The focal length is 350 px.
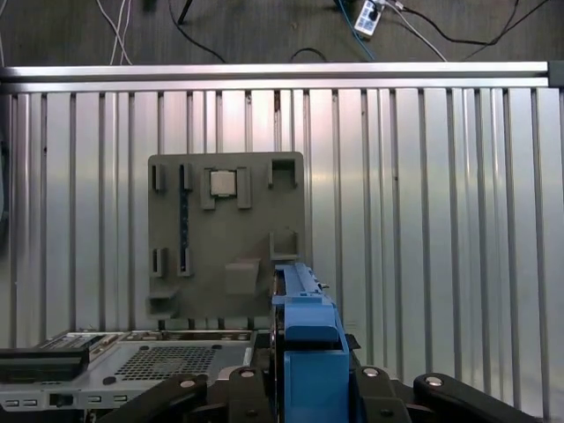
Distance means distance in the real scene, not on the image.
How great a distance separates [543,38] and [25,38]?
6.615 ft

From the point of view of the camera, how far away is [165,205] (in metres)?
0.463

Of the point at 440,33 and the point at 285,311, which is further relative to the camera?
the point at 440,33

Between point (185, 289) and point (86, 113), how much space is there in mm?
276

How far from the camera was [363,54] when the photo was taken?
52.67 inches

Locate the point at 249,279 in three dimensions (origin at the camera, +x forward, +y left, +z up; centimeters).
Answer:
(32.6, 2.8, -6.0)

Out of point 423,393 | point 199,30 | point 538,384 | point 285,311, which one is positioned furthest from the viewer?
point 199,30

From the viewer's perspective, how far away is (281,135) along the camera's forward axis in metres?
0.479

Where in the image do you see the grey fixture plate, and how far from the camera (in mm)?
(225, 256), 462 mm

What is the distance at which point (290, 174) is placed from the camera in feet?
1.530

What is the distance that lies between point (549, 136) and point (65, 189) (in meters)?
0.669

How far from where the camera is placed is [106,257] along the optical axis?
0.468 meters

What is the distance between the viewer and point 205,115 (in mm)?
479

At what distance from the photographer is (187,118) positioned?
479 millimetres

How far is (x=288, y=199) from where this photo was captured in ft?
1.530

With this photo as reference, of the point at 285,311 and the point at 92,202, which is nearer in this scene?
the point at 285,311

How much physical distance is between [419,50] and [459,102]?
3.376 ft

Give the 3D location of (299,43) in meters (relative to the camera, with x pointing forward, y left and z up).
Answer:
(1.336, -0.074, 0.659)
